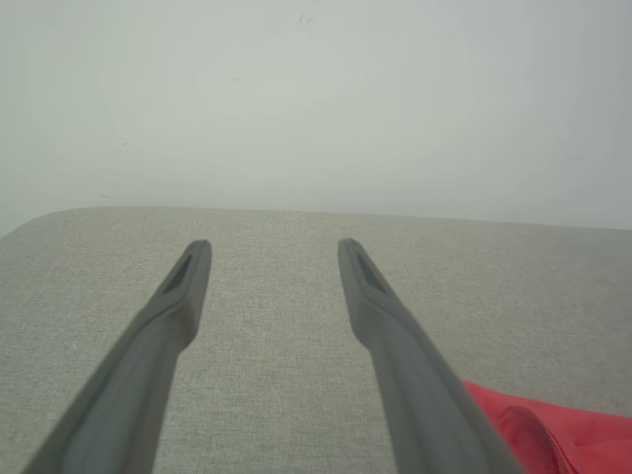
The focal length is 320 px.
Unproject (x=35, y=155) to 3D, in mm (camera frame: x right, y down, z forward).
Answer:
(-542, -158, 561)

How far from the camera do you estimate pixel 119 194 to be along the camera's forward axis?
61.8 cm

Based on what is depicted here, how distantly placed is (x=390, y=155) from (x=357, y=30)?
0.218m

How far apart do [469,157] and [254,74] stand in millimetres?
422

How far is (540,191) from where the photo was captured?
2.228 ft

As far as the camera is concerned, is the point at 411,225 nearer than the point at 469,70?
Yes

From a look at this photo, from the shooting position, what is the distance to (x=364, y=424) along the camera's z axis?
214 millimetres

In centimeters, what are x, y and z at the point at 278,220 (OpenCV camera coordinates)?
(-5.2, -2.4, 44.5)

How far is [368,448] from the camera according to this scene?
20.2 cm

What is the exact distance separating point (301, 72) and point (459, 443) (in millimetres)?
563

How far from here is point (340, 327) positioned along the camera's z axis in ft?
0.918

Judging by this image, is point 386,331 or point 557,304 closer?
point 386,331

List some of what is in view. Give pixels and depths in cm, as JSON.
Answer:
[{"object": "garment", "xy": [590, 434], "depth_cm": 21.7}]

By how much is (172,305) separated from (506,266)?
1.310 ft

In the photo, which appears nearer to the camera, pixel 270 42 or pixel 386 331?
pixel 386 331

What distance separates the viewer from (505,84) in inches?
22.20

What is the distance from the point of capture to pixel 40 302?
10.69 inches

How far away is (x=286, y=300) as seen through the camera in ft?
0.989
